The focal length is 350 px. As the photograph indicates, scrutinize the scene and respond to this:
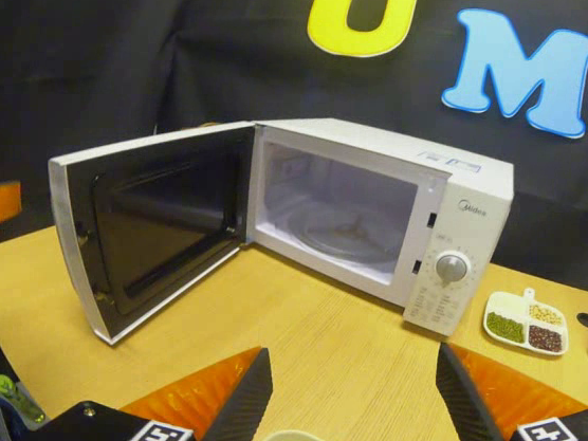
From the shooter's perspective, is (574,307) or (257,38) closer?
(574,307)

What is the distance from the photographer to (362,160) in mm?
419

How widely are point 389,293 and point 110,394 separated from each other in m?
0.391

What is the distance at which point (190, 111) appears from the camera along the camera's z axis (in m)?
0.995

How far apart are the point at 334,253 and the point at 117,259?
12.71 inches

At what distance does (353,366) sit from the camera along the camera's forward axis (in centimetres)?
35.8

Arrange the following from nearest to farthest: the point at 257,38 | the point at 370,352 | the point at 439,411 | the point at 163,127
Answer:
the point at 439,411 < the point at 370,352 < the point at 257,38 < the point at 163,127

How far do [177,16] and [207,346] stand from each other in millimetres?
1153

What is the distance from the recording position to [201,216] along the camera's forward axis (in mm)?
463

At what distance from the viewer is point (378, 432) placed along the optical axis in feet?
0.890

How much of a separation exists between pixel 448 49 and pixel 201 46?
75.6cm

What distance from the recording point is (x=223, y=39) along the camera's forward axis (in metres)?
0.893

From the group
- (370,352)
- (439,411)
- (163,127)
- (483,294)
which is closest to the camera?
(439,411)

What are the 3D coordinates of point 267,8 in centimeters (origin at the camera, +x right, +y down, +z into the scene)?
(-11.0, -69.7, 80.5)

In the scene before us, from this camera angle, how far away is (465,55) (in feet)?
1.971

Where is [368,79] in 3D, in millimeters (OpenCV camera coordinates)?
(173, -394, 743)

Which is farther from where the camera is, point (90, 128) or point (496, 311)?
point (90, 128)

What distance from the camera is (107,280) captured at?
0.312m

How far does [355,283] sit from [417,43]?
0.635 metres

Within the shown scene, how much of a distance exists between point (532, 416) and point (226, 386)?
0.353 feet

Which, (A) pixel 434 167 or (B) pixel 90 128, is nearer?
(A) pixel 434 167

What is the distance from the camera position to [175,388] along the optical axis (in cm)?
10.5

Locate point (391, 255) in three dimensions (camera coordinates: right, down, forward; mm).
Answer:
(153, 64, 509)
